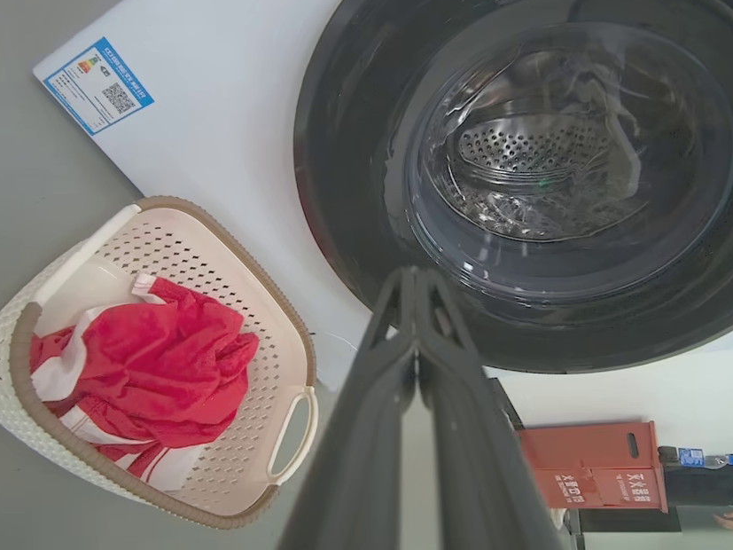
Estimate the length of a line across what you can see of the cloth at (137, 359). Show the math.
Real span ≈ 18.7 cm
Edges: (80, 319), (228, 424)
Span in pixels = √((228 − 80)² + (424 − 319)²) = 181 px
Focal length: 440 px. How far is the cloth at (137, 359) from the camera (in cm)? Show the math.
Distance = focal length × real span / span in pixels = 440 × 18.7 / 181 = 45.5 cm
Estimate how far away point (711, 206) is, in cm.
41.1
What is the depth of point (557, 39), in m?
0.351
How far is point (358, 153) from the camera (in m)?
0.408
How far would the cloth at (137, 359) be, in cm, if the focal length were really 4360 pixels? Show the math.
Distance = focal length × real span / span in pixels = 4360 × 18.7 / 181 = 450.5 cm
